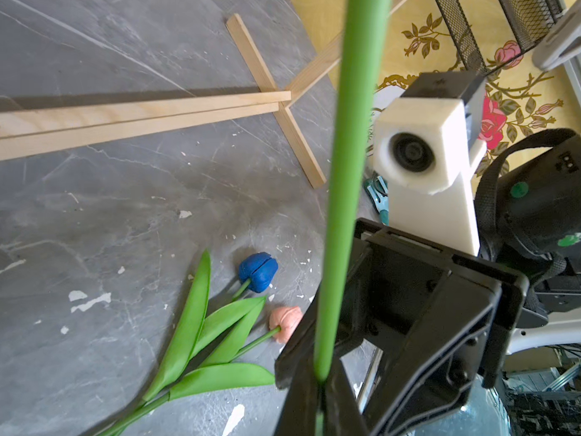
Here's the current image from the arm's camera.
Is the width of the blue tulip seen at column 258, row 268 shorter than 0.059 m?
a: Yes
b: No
a
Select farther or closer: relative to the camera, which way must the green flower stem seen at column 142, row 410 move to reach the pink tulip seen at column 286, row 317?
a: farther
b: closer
a
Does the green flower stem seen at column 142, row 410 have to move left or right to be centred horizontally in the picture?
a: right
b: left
a
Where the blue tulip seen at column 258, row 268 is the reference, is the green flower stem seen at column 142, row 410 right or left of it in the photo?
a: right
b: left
b
